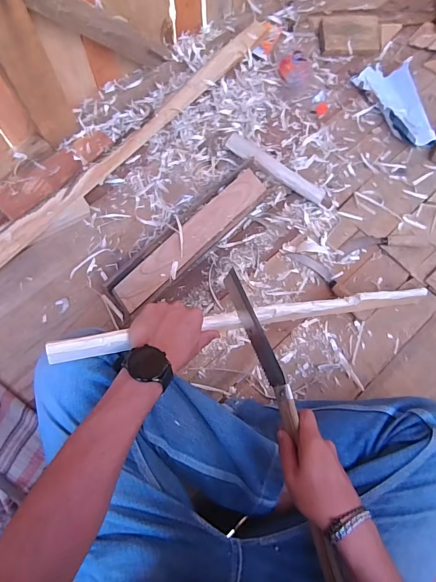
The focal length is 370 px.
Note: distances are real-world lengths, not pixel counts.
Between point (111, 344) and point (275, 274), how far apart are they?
429 mm

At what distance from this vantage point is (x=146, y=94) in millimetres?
914

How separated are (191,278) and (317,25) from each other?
783 millimetres

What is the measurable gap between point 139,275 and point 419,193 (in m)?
0.662

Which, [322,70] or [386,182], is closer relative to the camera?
[386,182]

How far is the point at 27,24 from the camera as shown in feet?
2.095

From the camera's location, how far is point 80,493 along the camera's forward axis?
12.93 inches

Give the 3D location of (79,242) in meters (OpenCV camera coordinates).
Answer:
(-0.293, -0.101, 0.777)

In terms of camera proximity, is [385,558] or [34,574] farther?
[385,558]

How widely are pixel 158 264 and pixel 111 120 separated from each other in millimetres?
402

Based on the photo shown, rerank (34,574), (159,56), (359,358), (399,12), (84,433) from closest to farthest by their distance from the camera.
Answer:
(34,574) < (84,433) < (359,358) < (159,56) < (399,12)

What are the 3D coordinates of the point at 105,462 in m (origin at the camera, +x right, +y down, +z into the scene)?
(-0.112, 0.170, 0.355)

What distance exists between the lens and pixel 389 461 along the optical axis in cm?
47.7

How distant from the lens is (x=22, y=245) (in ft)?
2.355

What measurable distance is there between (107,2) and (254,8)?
17.44 inches

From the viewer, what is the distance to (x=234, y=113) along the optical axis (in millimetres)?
929

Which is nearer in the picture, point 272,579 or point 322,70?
point 272,579

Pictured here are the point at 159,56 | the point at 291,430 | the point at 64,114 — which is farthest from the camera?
the point at 159,56

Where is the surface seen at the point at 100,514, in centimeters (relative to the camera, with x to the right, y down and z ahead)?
(-11.5, 21.9, 34.8)

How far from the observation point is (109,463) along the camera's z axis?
0.359 metres

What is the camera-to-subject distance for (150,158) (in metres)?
0.862

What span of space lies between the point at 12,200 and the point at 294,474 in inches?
28.63

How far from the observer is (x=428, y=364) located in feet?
2.414
